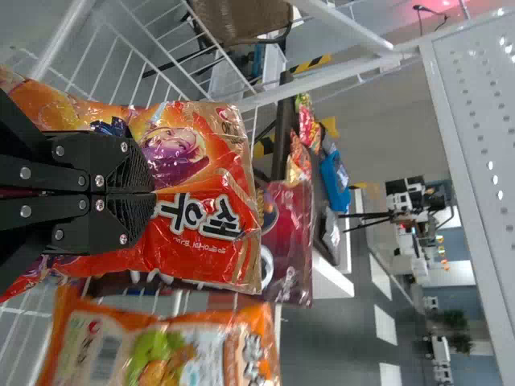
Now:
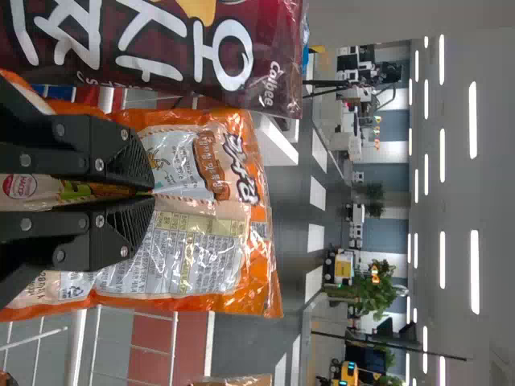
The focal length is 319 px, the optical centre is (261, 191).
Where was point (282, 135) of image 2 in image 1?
[333, 267]
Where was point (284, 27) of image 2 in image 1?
[294, 243]
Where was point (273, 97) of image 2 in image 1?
[290, 292]
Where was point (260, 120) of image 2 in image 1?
[309, 257]
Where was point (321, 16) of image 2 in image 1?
[358, 160]
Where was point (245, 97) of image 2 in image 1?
[268, 295]
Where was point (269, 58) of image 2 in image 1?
[284, 266]
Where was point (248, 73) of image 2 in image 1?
[269, 279]
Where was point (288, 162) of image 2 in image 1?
[343, 295]
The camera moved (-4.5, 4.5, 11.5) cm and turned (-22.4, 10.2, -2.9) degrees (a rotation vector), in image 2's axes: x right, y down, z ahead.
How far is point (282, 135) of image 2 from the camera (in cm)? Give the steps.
In image 1: (333, 267)
Lens distortion: small
With the camera's turn undone = (333, 267) rotated by (22.4, -10.2, 2.9) degrees = (273, 142)
Shift in x = 273 - 282 = -9 px, too small to triangulate
Depth by eye ≈ 199.7 cm
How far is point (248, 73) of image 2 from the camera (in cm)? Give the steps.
In image 1: (269, 279)
Lens distortion: small
With the camera's turn undone = (269, 279) rotated by (22.4, -10.2, 2.9) degrees = (210, 151)
Shift in y = 151 - 73 = 78 px
Pixels from centre = 151 - 191 = -40 px
Depth = (focal length · move down - pixels from centre · move ahead) / shift = (319 · 4.5 - (-40) · 11.5) / 78 = (1435.5 - (-460)) / 78 = 1895.5 / 78 = 24.3 cm
